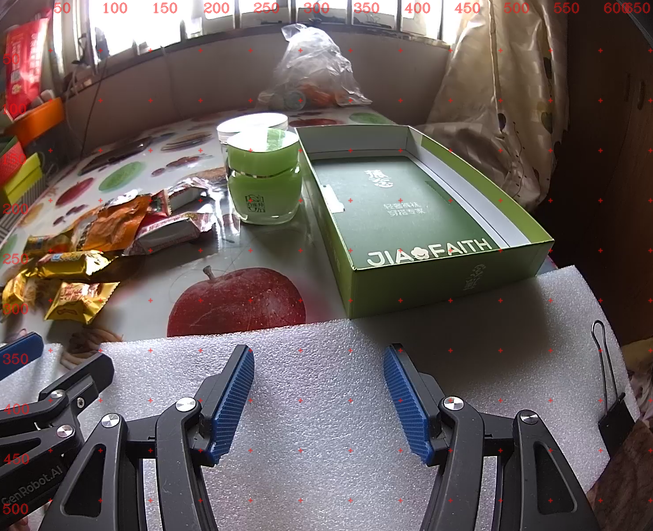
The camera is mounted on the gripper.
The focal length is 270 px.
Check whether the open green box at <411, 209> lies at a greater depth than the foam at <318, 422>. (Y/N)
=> Y
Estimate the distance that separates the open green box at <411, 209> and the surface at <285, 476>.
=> 0.208 m
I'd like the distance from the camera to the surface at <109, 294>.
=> 0.141 m
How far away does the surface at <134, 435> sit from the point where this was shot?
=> 0.054 m
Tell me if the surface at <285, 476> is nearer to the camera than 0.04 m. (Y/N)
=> N
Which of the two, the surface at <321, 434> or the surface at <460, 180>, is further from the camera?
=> The surface at <460, 180>
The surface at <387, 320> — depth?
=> 0.140 m
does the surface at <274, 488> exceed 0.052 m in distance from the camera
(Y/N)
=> Y
